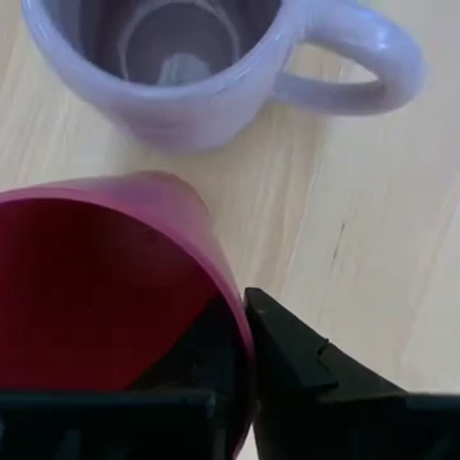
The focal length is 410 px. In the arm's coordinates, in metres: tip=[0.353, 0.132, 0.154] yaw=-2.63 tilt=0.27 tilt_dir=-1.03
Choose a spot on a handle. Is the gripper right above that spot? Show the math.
Handle: pixel (349, 30)
Where the gripper would land: (217, 245)
Error right in the image ≈ 0.032 m
Error up in the image ≈ 0.076 m
Image right, in the arm's axes = (cos(yaw), sin(yaw)) = (cos(-2.63), sin(-2.63)) = (-0.872, -0.490)
Image up, in the arm's axes = (-sin(yaw), cos(yaw)) = (0.490, -0.872)
Move = error right × image right + error up × image up = 0.032 × (-0.872, -0.490) + 0.076 × (0.490, -0.872) = (0.009, -0.082) m
Goal = tip + move = (0.353, 0.132) + (0.009, -0.082) = (0.362, 0.050) m
Distance to move = √(0.009² + (-0.082)²) = 0.082 m
Lined up (within 0.02 m)? 0.082 ≥ 0.02, so no
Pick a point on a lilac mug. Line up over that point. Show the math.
Lilac mug: pixel (173, 63)
Where the gripper would land: (217, 245)
Error right in the image ≈ -0.027 m
Error up in the image ≈ 0.111 m
Image right, in the arm's axes = (cos(yaw), sin(yaw)) = (cos(-2.63), sin(-2.63)) = (-0.872, -0.490)
Image up, in the arm's axes = (-sin(yaw), cos(yaw)) = (0.490, -0.872)
Move = error right × image right + error up × image up = -0.027 × (-0.872, -0.490) + 0.111 × (0.490, -0.872) = (0.078, -0.084) m
Goal = tip + move = (0.353, 0.132) + (0.078, -0.084) = (0.431, 0.048) m
Distance to move = √(0.078² + (-0.084)²) = 0.115 m
Lined up to begin with (within 0.02 m)? 0.115 ≥ 0.02, so no
